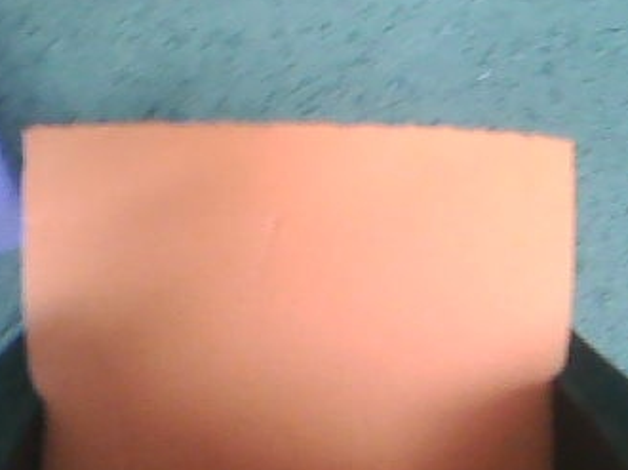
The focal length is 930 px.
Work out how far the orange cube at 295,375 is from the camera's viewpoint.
3.7 inches
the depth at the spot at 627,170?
12.8 inches
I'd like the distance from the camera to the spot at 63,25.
11.8 inches
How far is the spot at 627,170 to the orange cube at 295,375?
10.2 inches
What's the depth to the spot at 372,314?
3.8 inches
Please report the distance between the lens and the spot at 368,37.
12.5 inches
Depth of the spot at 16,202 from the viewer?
9.2 inches
